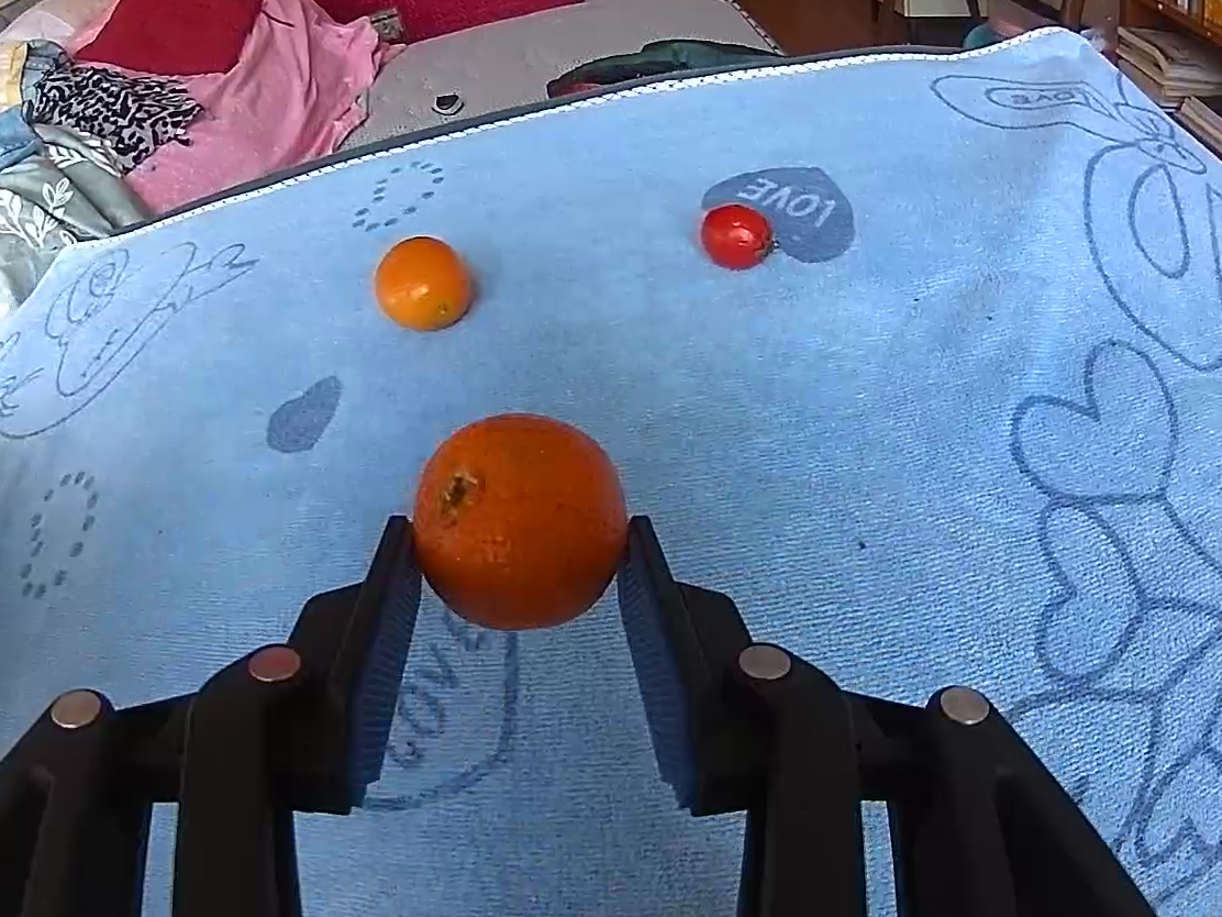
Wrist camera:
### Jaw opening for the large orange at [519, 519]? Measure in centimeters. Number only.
3.5

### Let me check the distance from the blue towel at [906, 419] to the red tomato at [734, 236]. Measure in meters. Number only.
0.093

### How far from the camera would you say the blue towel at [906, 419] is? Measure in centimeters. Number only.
18.1

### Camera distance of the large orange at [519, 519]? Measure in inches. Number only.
3.9

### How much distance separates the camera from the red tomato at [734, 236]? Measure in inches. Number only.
9.3

